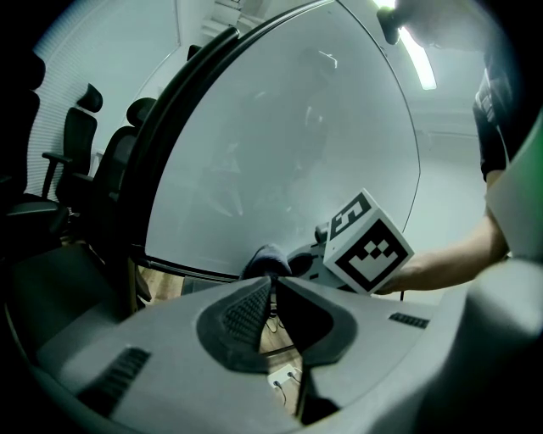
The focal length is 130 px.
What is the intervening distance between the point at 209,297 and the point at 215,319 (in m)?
0.02

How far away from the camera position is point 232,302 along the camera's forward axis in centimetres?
6.2

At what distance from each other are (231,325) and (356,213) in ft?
0.42

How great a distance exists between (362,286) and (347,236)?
1.90 inches

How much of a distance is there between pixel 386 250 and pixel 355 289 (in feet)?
0.14

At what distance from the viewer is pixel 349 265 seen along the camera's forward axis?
0.296 ft

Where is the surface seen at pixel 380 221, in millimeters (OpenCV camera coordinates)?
(81, 4, 79)

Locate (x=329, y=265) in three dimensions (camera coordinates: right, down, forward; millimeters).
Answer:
(48, 41, 96)

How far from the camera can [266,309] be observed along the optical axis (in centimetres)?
9.8

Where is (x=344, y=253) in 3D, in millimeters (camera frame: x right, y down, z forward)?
(57, 29, 91)

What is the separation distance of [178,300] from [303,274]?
13.1cm

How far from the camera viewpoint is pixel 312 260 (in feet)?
0.51

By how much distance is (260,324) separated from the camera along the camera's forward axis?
0.09 metres

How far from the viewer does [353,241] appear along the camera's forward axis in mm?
88

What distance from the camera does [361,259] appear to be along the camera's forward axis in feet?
0.28

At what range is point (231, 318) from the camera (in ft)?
0.19

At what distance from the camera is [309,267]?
14.8cm
